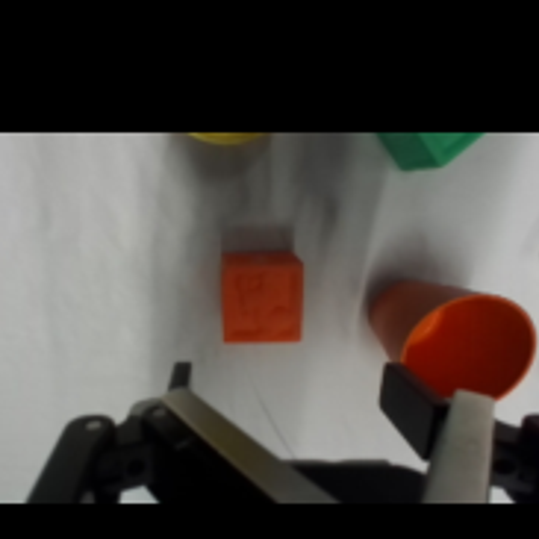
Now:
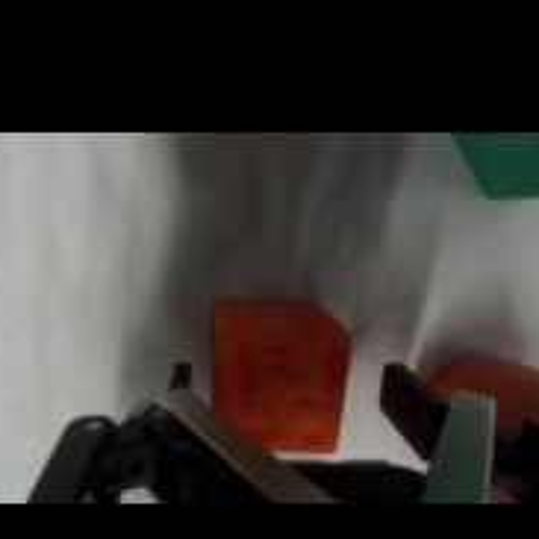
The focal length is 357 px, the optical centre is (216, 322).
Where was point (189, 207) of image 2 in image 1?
[200, 189]
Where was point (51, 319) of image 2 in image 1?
[113, 272]
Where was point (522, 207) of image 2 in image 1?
[429, 172]
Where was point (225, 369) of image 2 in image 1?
[227, 290]
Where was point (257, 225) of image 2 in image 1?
[246, 198]
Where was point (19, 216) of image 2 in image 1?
[89, 204]
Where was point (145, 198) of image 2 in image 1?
[170, 186]
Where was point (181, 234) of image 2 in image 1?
[195, 208]
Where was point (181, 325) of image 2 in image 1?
[199, 271]
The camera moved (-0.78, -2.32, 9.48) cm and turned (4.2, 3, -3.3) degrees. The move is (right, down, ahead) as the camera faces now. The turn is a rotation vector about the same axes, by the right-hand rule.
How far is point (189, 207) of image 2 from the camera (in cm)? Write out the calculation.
In image 1: (200, 189)
Lens distortion: small
Without the rotation = (200, 189) rotated by (-4.2, -3, 3.3) degrees = (189, 216)
Disparity in y = 216 - 207 = 9 px, too small to triangulate
Estimated depth ≈ 17.7 cm
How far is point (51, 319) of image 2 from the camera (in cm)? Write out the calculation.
In image 1: (113, 272)
Lens distortion: small
Without the rotation = (113, 272) rotated by (-4.2, -3, 3.3) degrees = (96, 291)
Disparity in x = 96 - 51 = 45 px
Pixels from centre = 96 - 216 = -120 px
Depth = (focal length · move right - pixels from centre · move ahead) / disparity = (357 · (-0.78) - (-120) · 9.48) / 45 = (-278.46 - (-1137.6)) / 45 = 859.14 / 45 = 19.1 cm
